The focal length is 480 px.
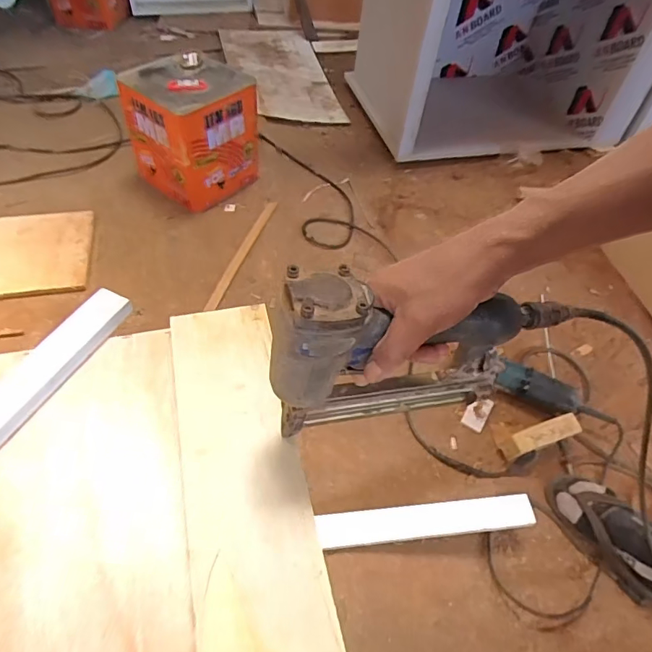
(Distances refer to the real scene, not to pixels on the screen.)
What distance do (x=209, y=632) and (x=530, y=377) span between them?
0.791m

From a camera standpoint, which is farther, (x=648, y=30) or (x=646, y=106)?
(x=646, y=106)

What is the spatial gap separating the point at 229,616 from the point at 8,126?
1.419m

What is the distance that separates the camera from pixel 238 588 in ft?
1.138

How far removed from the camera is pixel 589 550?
31.54 inches

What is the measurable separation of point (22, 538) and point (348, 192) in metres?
1.127

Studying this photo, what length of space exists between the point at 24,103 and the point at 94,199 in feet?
1.724

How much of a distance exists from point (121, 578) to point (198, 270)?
30.91 inches

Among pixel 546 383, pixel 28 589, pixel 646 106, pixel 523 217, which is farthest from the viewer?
pixel 646 106

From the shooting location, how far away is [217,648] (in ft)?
1.065

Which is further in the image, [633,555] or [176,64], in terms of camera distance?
[176,64]

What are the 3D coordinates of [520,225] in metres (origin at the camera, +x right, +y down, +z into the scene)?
(0.125, -0.065, 0.308)

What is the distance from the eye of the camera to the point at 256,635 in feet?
1.091

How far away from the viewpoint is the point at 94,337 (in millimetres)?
474

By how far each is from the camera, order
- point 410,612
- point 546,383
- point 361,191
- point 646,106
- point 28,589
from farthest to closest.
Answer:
point 646,106, point 361,191, point 546,383, point 410,612, point 28,589

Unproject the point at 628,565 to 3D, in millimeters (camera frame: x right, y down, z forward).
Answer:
(479, 380, 760)

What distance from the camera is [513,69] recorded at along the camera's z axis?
5.937 ft

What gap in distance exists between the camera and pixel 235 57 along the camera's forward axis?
1655 mm

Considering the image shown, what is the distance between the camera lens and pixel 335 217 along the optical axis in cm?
124.2

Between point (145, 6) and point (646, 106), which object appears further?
point (145, 6)

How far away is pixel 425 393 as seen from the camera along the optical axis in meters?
0.433

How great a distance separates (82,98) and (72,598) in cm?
148.9

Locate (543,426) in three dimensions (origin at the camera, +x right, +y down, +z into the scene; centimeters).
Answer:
(39.7, 18.4, 87.4)
